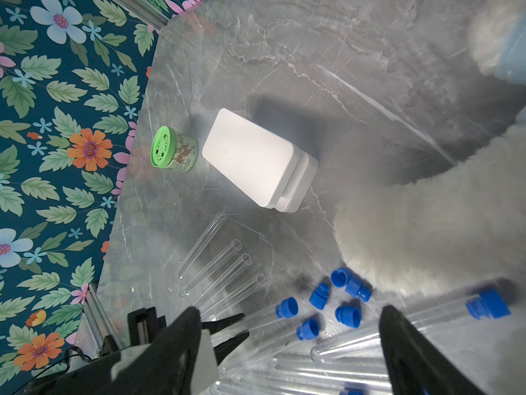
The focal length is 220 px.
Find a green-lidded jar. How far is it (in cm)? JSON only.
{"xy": [173, 148], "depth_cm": 36.5}
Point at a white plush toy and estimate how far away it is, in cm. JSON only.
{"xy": [434, 235], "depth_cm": 11.7}
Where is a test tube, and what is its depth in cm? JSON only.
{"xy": [219, 218], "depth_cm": 33.7}
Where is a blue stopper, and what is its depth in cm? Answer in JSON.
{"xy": [318, 299], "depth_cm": 21.2}
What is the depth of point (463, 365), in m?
0.15
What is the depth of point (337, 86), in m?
0.25
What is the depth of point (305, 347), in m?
0.22
